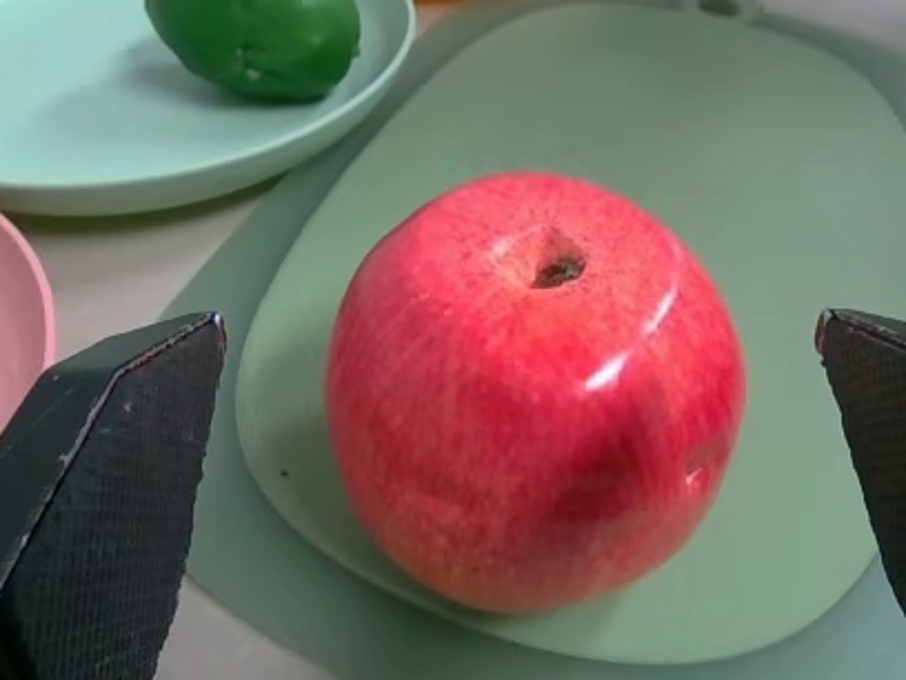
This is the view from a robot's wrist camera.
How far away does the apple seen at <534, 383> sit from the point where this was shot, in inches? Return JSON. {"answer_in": 5.2}
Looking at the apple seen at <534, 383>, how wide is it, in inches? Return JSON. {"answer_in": 2.9}
